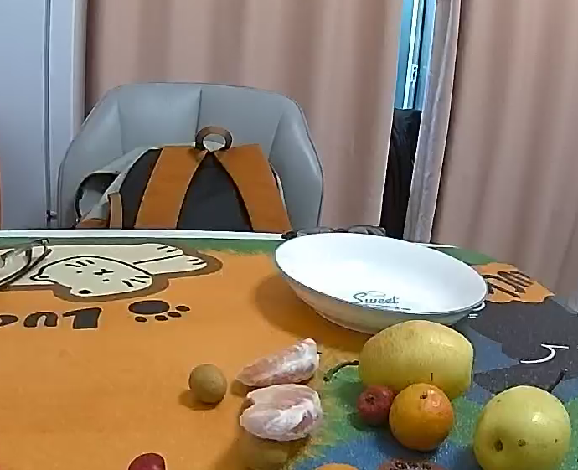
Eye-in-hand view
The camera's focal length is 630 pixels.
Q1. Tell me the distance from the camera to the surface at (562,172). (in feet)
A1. 6.7

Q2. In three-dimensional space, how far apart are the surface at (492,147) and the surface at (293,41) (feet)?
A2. 2.4

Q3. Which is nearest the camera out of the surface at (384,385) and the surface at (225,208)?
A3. surface at (384,385)

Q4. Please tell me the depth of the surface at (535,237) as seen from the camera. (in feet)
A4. 6.9

